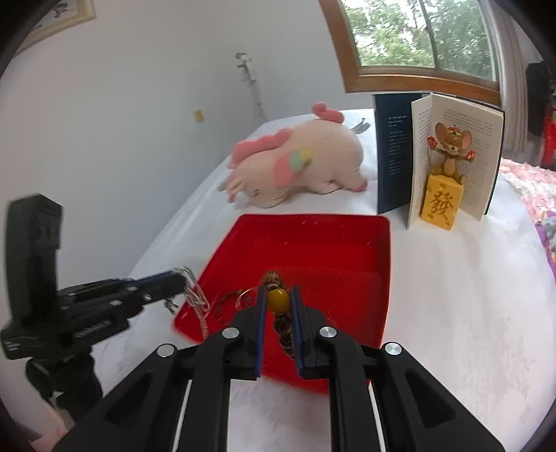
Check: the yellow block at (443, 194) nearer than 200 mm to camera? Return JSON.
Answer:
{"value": false}
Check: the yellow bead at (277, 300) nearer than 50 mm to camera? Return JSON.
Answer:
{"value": false}
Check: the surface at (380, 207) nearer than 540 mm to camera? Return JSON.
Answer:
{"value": true}
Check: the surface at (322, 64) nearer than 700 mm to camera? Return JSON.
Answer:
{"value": false}
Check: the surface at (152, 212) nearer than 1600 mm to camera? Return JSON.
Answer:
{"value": true}
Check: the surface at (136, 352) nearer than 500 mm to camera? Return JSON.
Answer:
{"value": true}
